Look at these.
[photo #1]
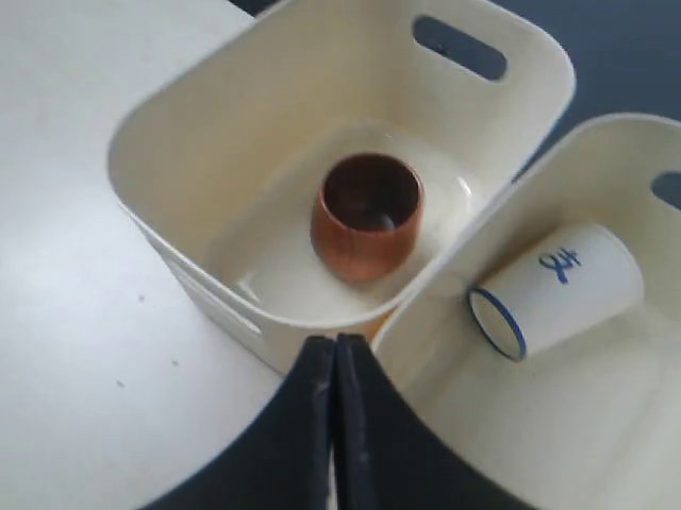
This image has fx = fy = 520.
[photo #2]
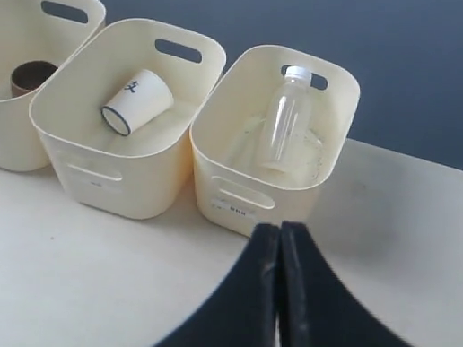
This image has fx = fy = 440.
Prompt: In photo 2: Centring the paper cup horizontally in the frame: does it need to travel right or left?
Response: right

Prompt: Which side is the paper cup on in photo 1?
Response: right

